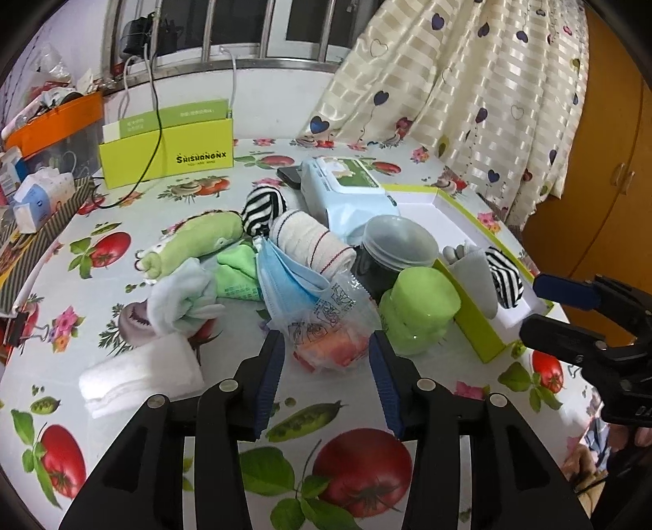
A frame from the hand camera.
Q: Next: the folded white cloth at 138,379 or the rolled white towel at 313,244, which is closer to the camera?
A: The folded white cloth, I think.
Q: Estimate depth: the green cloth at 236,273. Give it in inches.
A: The camera is 8.7 in from the green cloth at 236,273.
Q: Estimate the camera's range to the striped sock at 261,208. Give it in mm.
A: 218 mm.
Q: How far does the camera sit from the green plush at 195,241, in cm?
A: Close to 19.4 cm.
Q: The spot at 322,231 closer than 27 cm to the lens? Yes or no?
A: yes
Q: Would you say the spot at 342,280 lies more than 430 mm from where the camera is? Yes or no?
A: no
